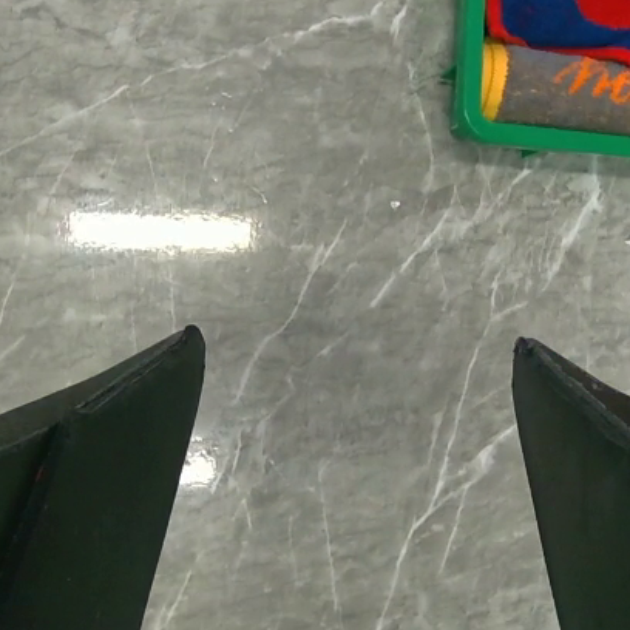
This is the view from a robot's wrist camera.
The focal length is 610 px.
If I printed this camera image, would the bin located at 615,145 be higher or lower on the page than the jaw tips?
higher

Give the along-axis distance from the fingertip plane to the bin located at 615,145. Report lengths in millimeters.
210 mm

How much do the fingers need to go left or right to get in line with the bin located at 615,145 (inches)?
5.7 in to the right

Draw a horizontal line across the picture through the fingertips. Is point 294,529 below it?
yes

